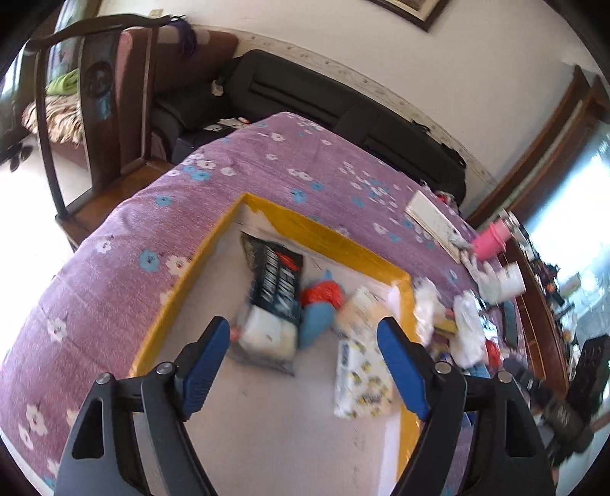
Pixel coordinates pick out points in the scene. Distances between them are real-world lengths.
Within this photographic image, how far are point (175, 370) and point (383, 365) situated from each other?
0.183m

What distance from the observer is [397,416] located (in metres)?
0.183

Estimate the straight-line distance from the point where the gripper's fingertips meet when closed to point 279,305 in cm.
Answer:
5.6

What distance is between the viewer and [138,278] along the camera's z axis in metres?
0.167

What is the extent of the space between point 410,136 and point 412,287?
1.423 meters

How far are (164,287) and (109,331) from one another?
6.5 centimetres

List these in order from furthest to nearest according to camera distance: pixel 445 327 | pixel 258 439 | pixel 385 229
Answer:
1. pixel 385 229
2. pixel 445 327
3. pixel 258 439

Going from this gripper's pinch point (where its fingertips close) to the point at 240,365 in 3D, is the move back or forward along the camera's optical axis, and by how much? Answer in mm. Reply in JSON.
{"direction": "forward", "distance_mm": 40}

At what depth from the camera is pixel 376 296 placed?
28.5 centimetres

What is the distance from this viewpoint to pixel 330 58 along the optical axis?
1.160 m

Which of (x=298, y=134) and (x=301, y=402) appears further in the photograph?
(x=298, y=134)

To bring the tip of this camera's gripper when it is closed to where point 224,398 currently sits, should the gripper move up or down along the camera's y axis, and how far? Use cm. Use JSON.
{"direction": "down", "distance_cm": 7.3}

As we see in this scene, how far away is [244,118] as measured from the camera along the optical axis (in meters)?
1.242

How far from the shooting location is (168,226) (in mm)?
211

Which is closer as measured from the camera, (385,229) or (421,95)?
(385,229)

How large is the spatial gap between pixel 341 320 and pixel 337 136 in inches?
22.59

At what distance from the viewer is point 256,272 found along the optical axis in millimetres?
183

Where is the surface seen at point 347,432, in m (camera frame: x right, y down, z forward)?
(0.040, 0.160, 0.167)

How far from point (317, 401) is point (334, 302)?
0.094 m

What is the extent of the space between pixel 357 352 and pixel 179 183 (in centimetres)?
27.4

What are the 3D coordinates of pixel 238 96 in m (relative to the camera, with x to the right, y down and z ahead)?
(-0.409, -0.990, 1.164)

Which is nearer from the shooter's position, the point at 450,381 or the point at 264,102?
the point at 450,381

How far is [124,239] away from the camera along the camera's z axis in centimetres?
17.8

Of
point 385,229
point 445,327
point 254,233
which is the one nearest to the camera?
point 254,233

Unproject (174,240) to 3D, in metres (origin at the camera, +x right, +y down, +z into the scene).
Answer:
(-0.128, -0.016, 0.206)

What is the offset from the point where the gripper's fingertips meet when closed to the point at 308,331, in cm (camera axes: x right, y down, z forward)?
(0.4, 2.9, 6.4)

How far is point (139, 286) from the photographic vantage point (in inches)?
6.47
